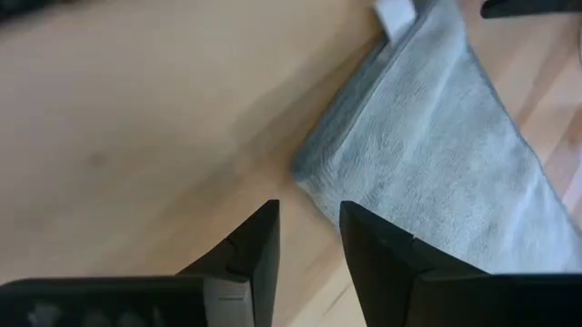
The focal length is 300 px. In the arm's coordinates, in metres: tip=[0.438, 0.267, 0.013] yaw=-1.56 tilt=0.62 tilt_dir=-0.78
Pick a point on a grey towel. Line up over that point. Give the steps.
Grey towel: at (416, 151)
Going straight down, the gripper lands at: (296, 210)
Offset right in the image ≈ 0.070 m
Offset up in the image ≈ 0.028 m
Image right, in the arm's axes = (cos(yaw), sin(yaw)) = (cos(-1.56), sin(-1.56)) = (0.011, -1.000)
Image up, in the arm's axes = (-sin(yaw), cos(yaw)) = (1.000, 0.011)
Move = offset right × image right + offset up × image up = 0.070 × (0.011, -1.000) + 0.028 × (1.000, 0.011) = (0.029, -0.070) m
New position = tip + move = (0.438, 0.267) + (0.029, -0.070) = (0.467, 0.197) m
Distance to move = √(0.029² + (-0.070)²) = 0.076 m
Lined up before the move (within 0.02 m)? 0.076 ≥ 0.02, so no
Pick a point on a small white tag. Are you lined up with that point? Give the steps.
Small white tag: at (398, 23)
Going straight down, the gripper lands at: (296, 210)
Offset right in the image ≈ 0.054 m
Offset up in the image ≈ 0.092 m
Image right, in the arm's axes = (cos(yaw), sin(yaw)) = (cos(-1.56), sin(-1.56)) = (0.011, -1.000)
Image up, in the arm's axes = (-sin(yaw), cos(yaw)) = (1.000, 0.011)
Move = offset right × image right + offset up × image up = 0.054 × (0.011, -1.000) + 0.092 × (1.000, 0.011) = (0.093, -0.053) m
New position = tip + move = (0.438, 0.267) + (0.093, -0.053) = (0.531, 0.214) m
Distance to move = √(0.093² + (-0.053)²) = 0.107 m
Lined up (within 0.02 m)? 0.107 ≥ 0.02, so no
